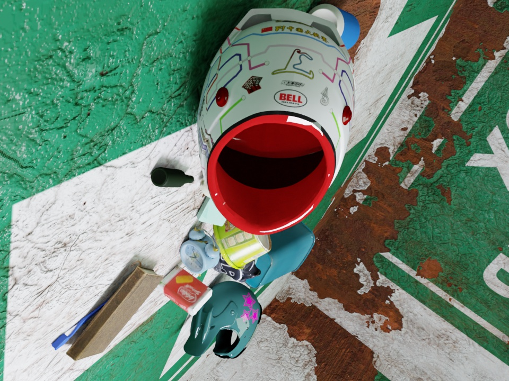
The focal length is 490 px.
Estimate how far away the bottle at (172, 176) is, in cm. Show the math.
Edges: (150, 176), (193, 178)
Actual size ≈ 7.4 cm
Size in the image = √((193 - 150)² + (178 - 176)²) = 43 px
Distance from the camera = focal length · actual size / size in the image = 490 · 7.4 / 43 = 84.3 cm
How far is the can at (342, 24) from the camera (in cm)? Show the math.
Edges: (315, 6), (355, 43)
Actual size ≈ 10.7 cm
Size in the image = √((355 - 315)² + (43 - 6)²) = 54 px
Distance from the camera = focal length · actual size / size in the image = 490 · 10.7 / 54 = 97.1 cm
